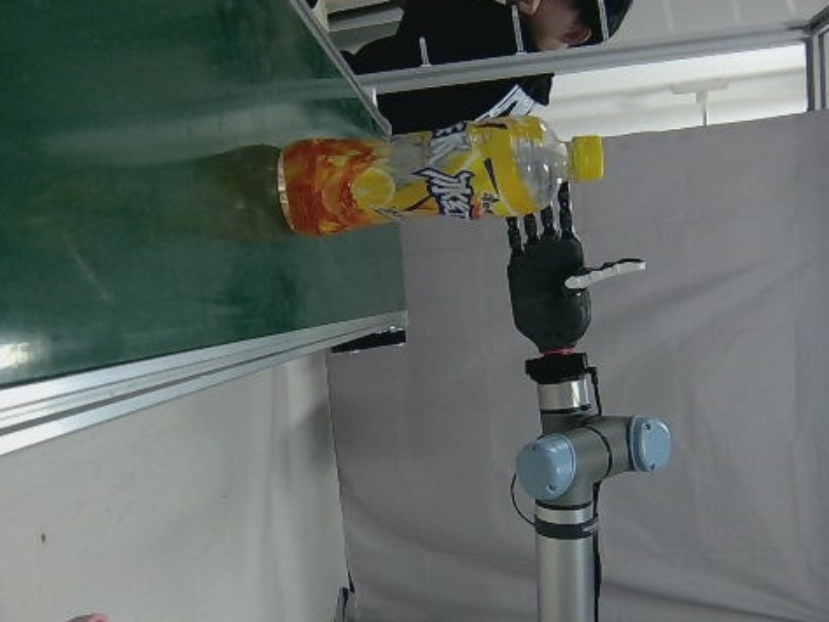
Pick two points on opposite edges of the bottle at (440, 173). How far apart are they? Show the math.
Real span ≈ 5.5 cm
Edge pixels: (437, 132), (444, 214)
Span in pixels = √((444 − 437)² + (214 − 132)²) = 82 px
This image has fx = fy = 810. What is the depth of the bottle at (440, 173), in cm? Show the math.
Distance from the camera = focal length × real span / span in pixels = 810 × 5.5 / 82 = 54.3 cm
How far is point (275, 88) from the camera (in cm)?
55.0
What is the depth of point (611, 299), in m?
1.442
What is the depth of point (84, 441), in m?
0.655
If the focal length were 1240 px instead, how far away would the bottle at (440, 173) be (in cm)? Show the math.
Distance from the camera = focal length × real span / span in pixels = 1240 × 5.5 / 82 = 83.2 cm
